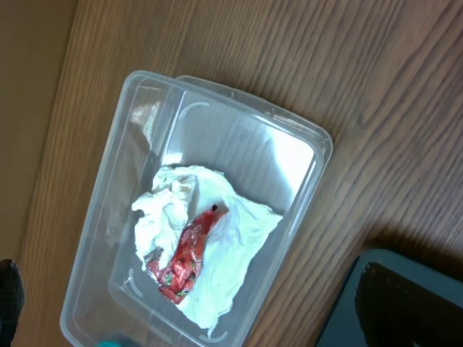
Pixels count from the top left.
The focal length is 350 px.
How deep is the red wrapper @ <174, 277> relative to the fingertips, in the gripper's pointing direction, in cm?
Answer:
About 23.9cm
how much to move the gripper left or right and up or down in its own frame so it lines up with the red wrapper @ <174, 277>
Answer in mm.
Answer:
Left: 16mm / down: 233mm
